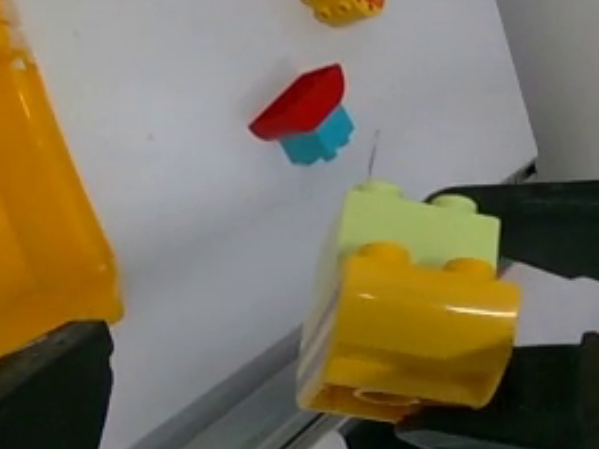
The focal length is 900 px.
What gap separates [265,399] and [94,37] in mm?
221

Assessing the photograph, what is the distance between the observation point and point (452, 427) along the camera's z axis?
6.62 inches

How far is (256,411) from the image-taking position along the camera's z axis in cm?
51.6

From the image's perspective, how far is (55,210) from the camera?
1.281 ft

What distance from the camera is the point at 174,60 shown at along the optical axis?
0.49 m

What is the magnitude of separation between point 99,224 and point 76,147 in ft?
0.18

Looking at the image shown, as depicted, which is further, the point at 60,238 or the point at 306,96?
the point at 306,96

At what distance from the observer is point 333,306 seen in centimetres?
15.9

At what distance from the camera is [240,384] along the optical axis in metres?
0.51

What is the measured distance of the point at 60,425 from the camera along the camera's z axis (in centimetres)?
13.1

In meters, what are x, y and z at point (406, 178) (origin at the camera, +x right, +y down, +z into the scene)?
(0.077, -0.032, 0.636)

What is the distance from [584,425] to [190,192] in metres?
0.37

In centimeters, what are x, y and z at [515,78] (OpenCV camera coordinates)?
(20.2, -13.5, 82.3)

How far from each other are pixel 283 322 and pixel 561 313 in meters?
0.34

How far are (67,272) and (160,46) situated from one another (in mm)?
147

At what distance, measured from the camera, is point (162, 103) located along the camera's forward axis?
1.587ft

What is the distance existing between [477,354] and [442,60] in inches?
21.94

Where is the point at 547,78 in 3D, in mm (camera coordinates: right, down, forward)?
(227, -133, 803)

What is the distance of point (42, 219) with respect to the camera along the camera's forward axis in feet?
1.30
